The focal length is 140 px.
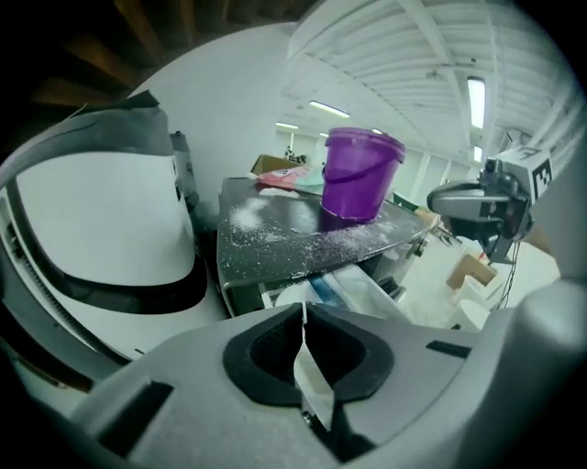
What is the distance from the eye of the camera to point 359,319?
7.3 cm

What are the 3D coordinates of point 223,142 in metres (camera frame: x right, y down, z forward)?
(-0.684, -0.849, 1.041)

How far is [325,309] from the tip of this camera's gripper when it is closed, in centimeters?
2.0

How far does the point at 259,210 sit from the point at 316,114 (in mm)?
4923

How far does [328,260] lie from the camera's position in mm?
151

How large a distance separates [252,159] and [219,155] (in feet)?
1.082

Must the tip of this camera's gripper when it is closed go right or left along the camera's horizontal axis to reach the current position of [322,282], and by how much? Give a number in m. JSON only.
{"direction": "right", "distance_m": 0.027}

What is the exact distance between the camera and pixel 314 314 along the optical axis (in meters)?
0.089

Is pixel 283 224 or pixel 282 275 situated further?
pixel 283 224

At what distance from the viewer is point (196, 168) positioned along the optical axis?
1030 mm

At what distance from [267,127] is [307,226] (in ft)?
4.823

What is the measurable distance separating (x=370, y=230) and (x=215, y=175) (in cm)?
143.0

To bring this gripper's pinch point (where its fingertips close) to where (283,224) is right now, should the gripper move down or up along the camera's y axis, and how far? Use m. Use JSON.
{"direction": "up", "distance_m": 0.069}

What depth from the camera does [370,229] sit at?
234 millimetres

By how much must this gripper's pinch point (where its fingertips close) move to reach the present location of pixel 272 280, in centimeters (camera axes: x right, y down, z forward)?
(-3.1, -1.1, 1.2)

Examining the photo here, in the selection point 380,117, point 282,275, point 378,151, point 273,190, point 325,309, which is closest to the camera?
point 325,309

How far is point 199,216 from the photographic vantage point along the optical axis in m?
1.265

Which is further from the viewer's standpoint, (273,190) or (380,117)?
(380,117)

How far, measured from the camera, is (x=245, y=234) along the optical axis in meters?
0.177

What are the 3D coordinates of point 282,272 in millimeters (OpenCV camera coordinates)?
(-15, 36, 129)

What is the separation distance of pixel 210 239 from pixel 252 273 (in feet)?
4.571

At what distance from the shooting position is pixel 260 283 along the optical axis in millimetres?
119

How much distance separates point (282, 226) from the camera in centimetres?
20.7

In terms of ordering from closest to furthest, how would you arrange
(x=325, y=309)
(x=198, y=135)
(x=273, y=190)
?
(x=325, y=309) < (x=273, y=190) < (x=198, y=135)

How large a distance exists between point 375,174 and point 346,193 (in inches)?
2.47

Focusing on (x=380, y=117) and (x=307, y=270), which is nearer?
(x=307, y=270)

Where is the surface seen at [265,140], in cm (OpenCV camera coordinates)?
(-33.3, -96.7, 123.9)
